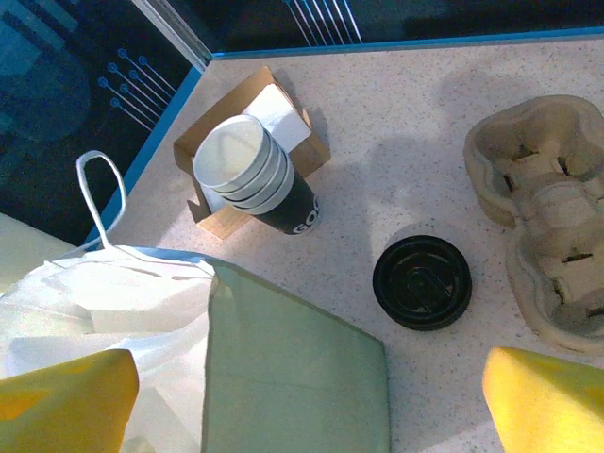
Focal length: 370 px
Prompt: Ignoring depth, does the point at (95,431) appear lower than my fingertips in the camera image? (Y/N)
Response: Y

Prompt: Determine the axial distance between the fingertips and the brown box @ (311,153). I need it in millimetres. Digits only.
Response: 434

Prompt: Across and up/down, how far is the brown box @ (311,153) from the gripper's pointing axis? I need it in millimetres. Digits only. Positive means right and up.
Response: (8, -58)

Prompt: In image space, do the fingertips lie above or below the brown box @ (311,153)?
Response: below

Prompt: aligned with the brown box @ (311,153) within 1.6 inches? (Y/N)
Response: N

